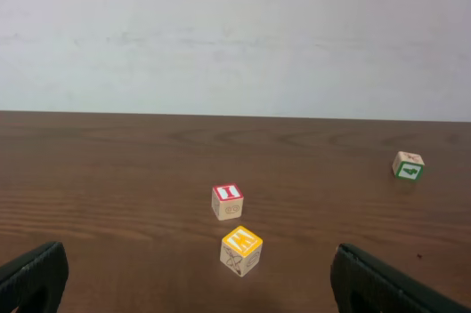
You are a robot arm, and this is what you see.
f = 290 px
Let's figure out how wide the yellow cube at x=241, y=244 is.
4.3 cm

